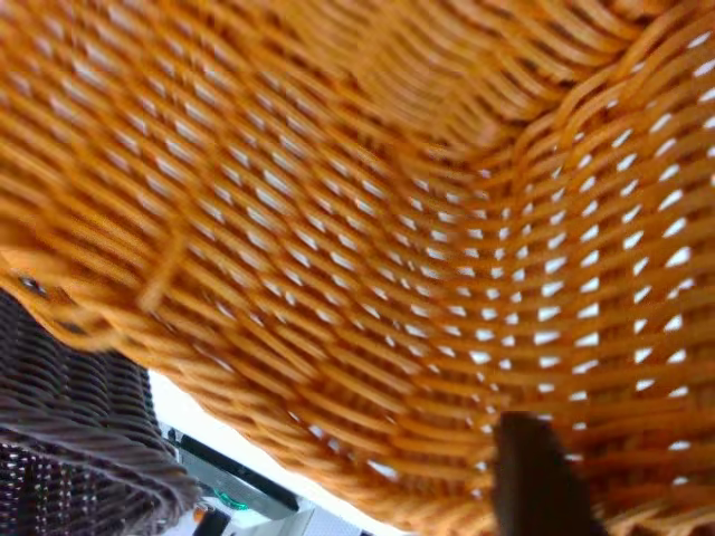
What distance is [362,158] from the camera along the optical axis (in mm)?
189

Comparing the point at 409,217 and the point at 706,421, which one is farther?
the point at 409,217

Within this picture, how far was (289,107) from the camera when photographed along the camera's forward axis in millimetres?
185

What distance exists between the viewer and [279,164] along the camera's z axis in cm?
18.2

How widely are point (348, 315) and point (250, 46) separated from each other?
0.075 m

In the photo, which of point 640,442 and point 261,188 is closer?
point 640,442

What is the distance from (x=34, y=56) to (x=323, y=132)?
7.4 cm

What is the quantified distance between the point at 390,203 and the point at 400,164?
0.012m

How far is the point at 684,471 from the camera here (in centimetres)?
10.6

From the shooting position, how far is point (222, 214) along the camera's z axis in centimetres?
17.3

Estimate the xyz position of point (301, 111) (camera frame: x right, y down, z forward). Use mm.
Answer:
(-14, -44, 185)

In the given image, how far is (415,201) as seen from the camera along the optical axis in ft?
0.622

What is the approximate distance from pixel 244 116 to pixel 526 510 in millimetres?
128

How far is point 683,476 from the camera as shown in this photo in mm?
107

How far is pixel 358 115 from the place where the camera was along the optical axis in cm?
18.6

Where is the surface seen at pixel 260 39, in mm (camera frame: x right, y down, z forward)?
(-24, -61, 179)

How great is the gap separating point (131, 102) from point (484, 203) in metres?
0.096

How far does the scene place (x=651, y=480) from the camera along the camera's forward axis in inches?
4.52

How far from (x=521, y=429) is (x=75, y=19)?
143mm

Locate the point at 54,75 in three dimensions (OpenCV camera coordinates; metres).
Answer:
(-0.073, -0.049, 0.168)
